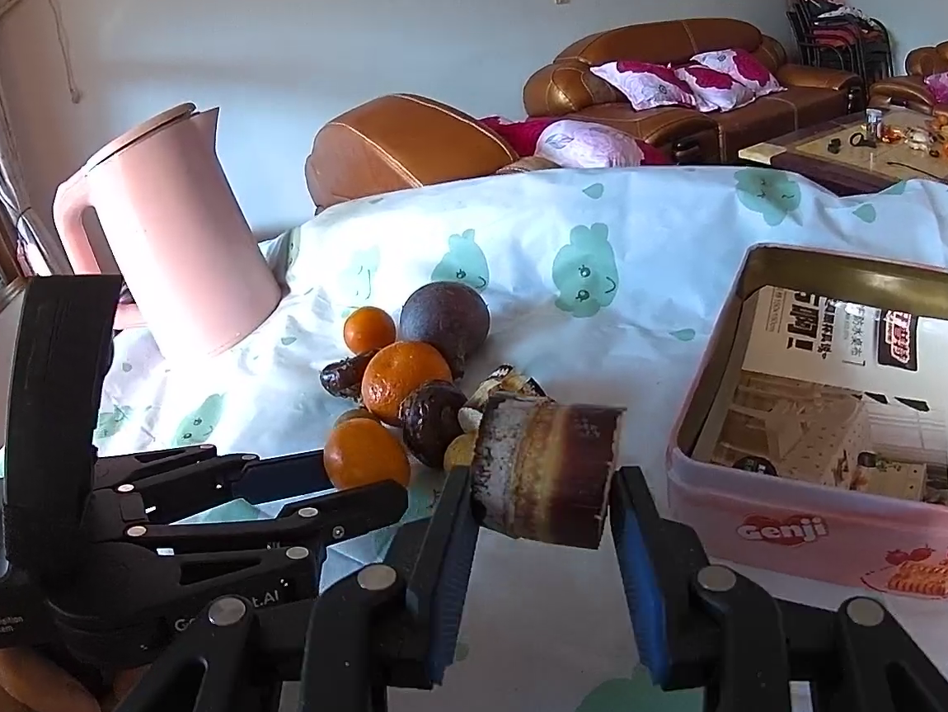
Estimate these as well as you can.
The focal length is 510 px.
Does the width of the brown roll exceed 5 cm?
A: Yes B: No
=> B
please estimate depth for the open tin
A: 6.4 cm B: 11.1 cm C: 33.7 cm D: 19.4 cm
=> B
